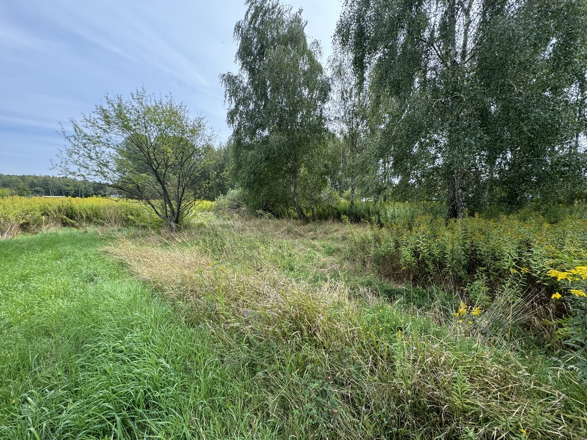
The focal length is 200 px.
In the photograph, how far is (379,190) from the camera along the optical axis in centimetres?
673

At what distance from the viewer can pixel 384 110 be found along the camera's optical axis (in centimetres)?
659

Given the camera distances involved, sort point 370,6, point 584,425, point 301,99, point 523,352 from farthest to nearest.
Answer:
point 301,99 → point 370,6 → point 523,352 → point 584,425

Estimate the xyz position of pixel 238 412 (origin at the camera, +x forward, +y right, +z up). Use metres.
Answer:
(1.37, -0.37, -1.32)

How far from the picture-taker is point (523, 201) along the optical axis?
5.23 meters

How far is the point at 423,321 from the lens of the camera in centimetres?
198

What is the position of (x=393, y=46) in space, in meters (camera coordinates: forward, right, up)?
(5.27, 2.63, 4.57)

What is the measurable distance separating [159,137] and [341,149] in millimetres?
8328

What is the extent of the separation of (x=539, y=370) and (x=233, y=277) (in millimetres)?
3185

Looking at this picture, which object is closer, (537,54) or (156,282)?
(156,282)

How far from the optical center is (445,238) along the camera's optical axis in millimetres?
3295

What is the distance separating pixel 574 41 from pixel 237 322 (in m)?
7.95

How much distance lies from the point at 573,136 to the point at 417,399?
7344 millimetres

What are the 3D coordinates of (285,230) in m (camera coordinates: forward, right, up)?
(8.63, -0.36, -0.43)

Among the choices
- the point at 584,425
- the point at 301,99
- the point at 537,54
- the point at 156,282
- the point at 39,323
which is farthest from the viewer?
the point at 301,99

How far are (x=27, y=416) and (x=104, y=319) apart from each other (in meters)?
1.10

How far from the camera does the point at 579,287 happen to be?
147 centimetres

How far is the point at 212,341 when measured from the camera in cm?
210

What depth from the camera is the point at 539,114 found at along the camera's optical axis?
13.3ft

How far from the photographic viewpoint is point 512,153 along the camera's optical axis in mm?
5059

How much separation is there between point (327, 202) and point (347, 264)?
6.90 metres

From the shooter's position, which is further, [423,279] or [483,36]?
[483,36]

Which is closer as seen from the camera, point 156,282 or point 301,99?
point 156,282
